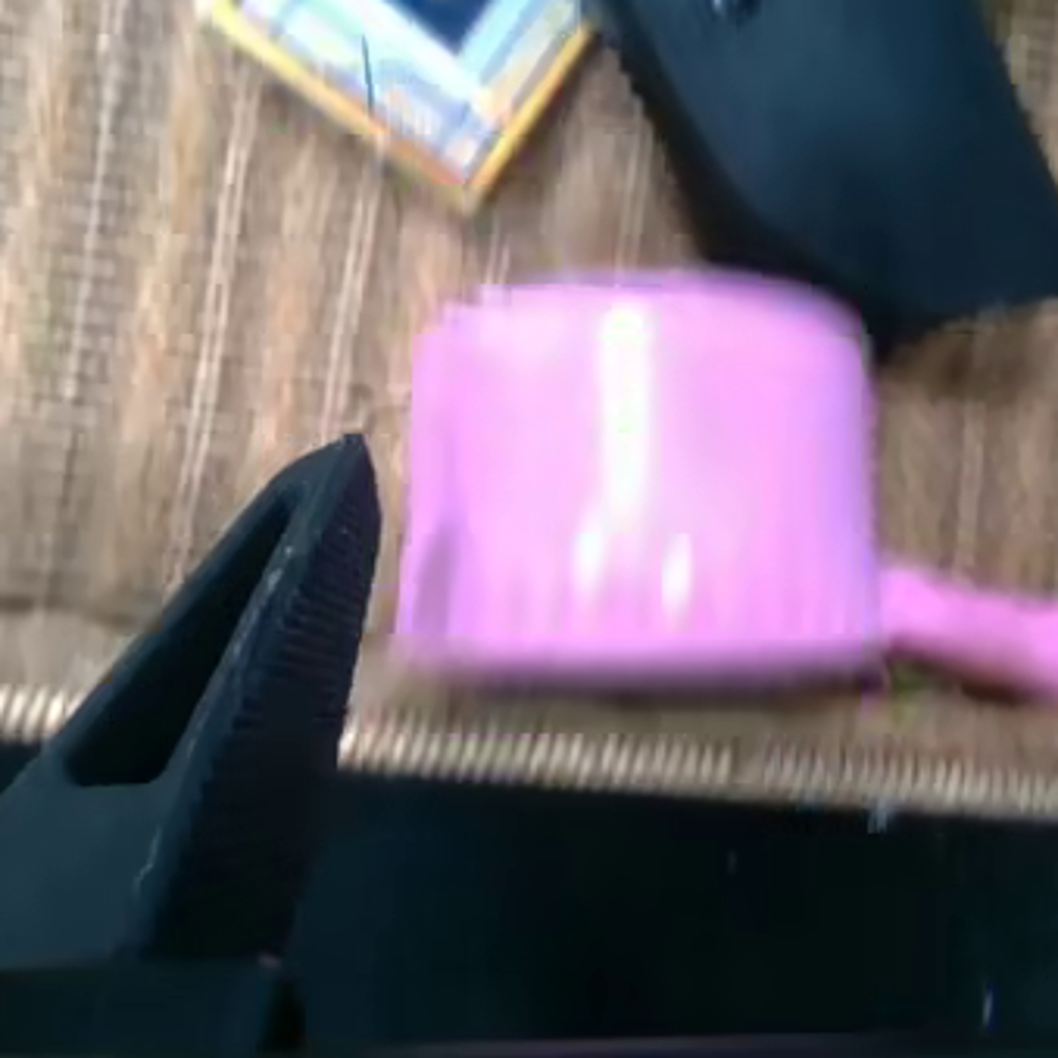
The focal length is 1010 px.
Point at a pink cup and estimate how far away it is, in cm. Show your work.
Position in the image: (638, 482)
Opposite edges: (752, 686), (763, 280)
Size in pixels = sqrt((763 - 752)^2 + (686 - 280)^2) = 406 px
Real size: about 6.1 cm
Depth = focal length * real size / size in pixels = 1010 * 6.1 / 406 = 15.2 cm
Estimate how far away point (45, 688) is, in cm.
16.0
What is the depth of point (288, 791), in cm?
9.7
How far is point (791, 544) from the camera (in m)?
0.153
